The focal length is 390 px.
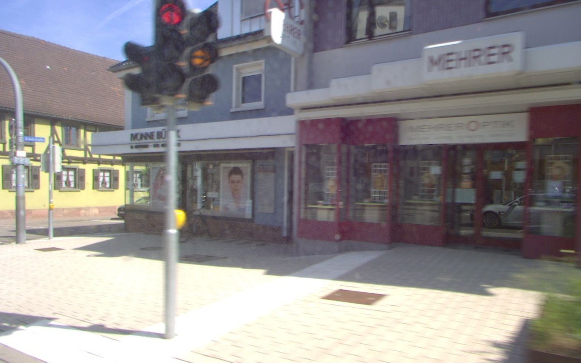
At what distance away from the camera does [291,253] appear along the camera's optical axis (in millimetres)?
9069

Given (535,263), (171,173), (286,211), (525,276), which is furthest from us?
(171,173)

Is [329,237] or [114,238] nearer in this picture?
[329,237]

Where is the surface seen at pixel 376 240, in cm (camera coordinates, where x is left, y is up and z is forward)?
(-193, -127, 863)

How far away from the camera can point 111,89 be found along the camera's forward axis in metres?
4.37

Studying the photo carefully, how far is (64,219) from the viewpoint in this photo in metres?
26.9

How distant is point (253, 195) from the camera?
42.1ft

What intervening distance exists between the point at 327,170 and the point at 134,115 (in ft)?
16.5

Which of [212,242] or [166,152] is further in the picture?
[166,152]

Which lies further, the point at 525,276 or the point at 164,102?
the point at 525,276

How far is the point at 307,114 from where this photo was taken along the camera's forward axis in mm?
8709

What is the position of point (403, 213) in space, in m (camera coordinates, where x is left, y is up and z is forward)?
(-2.53, -0.69, 8.57)

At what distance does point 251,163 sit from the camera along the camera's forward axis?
12.9 m

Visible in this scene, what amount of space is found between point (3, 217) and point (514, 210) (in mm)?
27590

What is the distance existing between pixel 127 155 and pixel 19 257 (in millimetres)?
6982

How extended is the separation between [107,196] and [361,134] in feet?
90.6

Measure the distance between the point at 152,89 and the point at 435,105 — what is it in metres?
4.96

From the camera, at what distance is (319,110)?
8657 millimetres

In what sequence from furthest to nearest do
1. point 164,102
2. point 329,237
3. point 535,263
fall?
point 329,237, point 535,263, point 164,102

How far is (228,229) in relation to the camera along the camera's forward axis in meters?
13.4

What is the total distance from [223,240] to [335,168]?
4705mm

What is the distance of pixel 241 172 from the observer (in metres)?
14.0

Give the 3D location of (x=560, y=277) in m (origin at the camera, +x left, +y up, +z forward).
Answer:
(-3.99, -1.36, 5.45)
